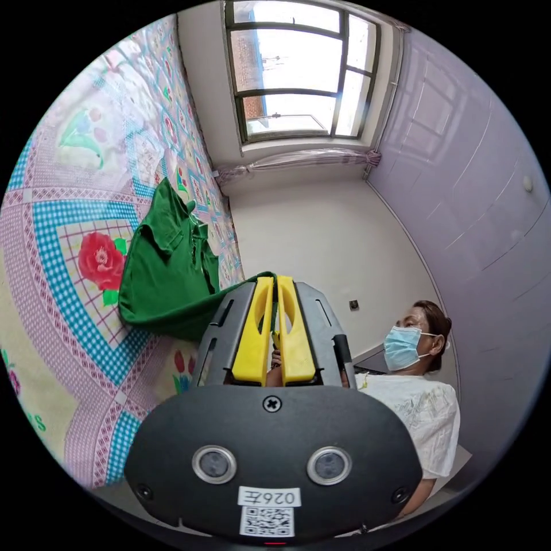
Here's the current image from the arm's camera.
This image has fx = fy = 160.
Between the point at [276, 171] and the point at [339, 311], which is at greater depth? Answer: The point at [276, 171].
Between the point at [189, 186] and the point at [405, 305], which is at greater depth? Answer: The point at [405, 305].
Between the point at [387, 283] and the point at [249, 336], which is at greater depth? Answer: The point at [387, 283].
